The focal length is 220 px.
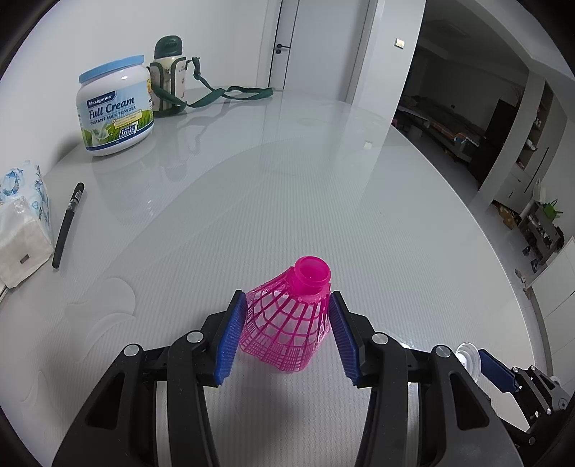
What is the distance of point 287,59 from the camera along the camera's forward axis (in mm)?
1616

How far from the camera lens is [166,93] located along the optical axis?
34.7 cm

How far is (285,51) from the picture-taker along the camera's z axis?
5.108 feet

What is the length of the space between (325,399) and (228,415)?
0.059 metres

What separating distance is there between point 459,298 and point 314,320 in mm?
182

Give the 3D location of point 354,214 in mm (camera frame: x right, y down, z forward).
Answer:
(73, -29, 233)

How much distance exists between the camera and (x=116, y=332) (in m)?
0.111

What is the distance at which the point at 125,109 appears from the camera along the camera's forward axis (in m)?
0.222

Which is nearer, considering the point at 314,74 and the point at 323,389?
the point at 323,389

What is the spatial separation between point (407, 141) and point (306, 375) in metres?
0.619

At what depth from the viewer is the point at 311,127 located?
40.9cm

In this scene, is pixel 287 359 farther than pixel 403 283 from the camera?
No

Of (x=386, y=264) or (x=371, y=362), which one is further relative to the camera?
(x=386, y=264)

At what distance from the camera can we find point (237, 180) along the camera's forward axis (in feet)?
0.795

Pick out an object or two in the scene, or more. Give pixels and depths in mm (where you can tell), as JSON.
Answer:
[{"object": "black pen", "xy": [64, 228]}, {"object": "strap", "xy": [207, 98], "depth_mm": 401}, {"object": "tissue pack", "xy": [22, 223]}, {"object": "pink plastic shuttlecock", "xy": [288, 323], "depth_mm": 106}, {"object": "milk powder tub", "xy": [115, 108]}]

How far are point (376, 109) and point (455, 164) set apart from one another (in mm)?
2694

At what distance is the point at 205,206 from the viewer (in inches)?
8.15

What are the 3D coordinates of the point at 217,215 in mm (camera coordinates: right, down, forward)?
(-67, -24, 201)
